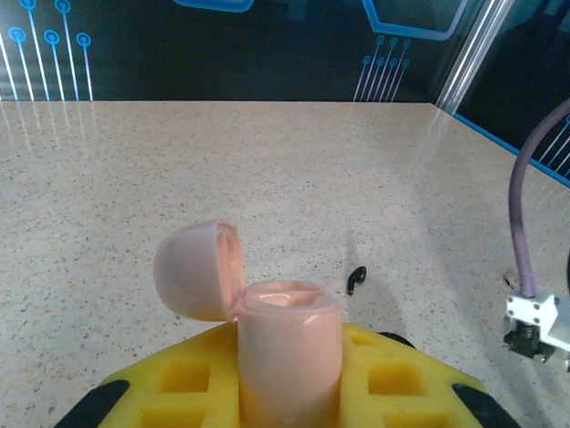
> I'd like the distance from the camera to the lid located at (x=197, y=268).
~2.7 inches
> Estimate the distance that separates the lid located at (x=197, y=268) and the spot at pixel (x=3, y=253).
~12.3 inches
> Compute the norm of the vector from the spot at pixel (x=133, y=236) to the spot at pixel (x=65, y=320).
~3.9 inches
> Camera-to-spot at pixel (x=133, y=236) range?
~13.3 inches
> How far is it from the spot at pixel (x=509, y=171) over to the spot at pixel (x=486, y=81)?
~11.1 inches
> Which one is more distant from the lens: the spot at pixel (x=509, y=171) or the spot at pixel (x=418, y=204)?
The spot at pixel (x=509, y=171)
